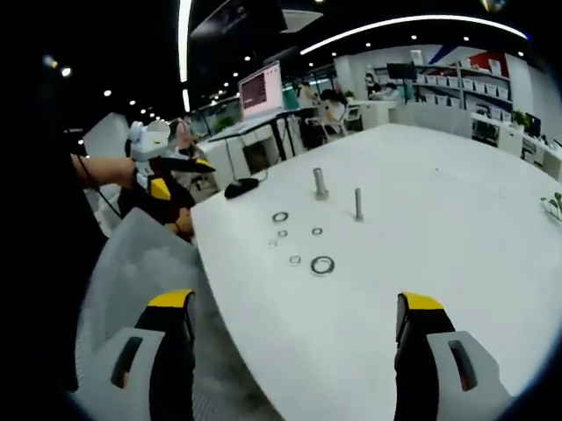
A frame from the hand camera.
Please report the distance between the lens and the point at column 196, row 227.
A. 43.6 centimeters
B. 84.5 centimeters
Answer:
A. 43.6 centimeters
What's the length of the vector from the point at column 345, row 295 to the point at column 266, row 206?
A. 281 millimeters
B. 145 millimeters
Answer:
A. 281 millimeters
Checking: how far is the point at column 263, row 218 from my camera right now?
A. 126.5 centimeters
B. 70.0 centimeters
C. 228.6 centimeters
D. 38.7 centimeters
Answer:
D. 38.7 centimeters
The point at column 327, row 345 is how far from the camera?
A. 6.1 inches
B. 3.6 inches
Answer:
A. 6.1 inches
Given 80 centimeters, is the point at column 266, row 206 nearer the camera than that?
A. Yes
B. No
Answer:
A. Yes
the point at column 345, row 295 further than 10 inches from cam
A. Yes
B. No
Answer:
B. No
